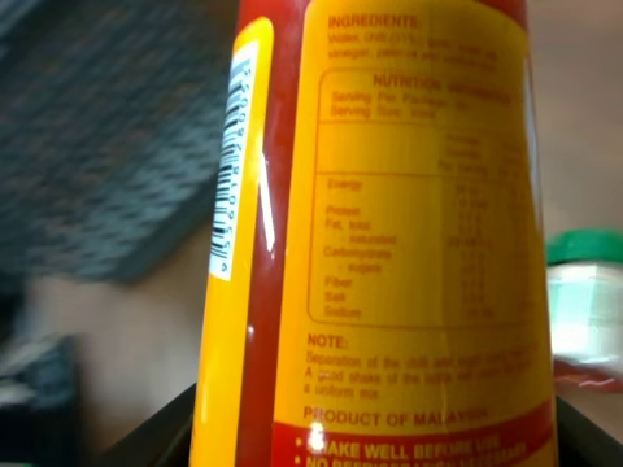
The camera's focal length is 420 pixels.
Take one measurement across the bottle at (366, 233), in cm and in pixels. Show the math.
True size: about 5.2 cm
Edge pixels: (213, 233), (540, 233)
Size in the image = 540 - 213 = 327 px
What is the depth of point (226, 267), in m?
0.063
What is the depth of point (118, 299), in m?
0.541
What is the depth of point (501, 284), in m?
0.061
